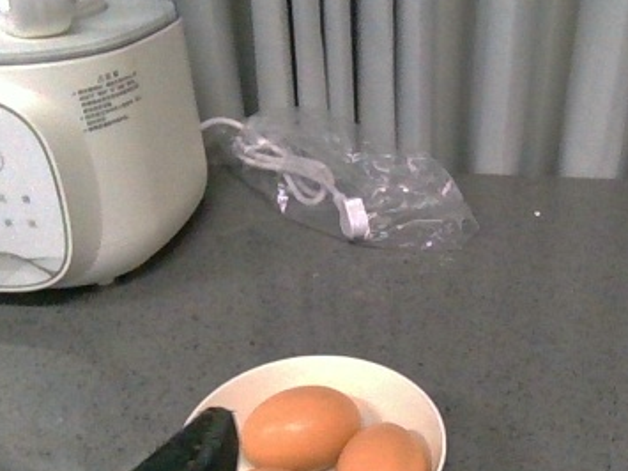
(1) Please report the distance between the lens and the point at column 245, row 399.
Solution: about 34.6 cm
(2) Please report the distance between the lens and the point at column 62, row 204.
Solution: about 44.7 cm
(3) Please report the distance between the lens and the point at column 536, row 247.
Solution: about 55.4 cm
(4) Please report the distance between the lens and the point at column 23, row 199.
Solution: about 44.8 cm
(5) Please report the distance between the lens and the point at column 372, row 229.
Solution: about 55.9 cm
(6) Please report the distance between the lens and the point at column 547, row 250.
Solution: about 54.7 cm
